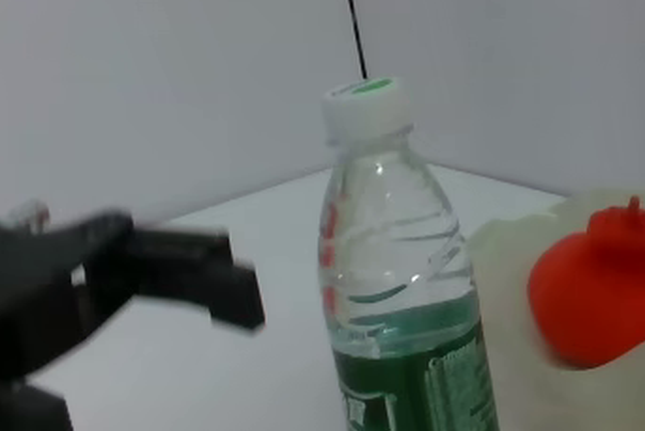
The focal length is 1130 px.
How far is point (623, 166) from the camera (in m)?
0.78
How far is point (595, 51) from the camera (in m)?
0.77
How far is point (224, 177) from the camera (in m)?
0.99
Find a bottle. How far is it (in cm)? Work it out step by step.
Position in the image: (407, 337)
Opposite edges: (326, 320), (477, 294)
Apparent size = √((477 - 326)² + (320 - 294)²) = 153 px
Real size ≈ 5.8 cm
Depth = focal length × real size / apparent size = 1130 × 5.8 / 153 = 42.8 cm
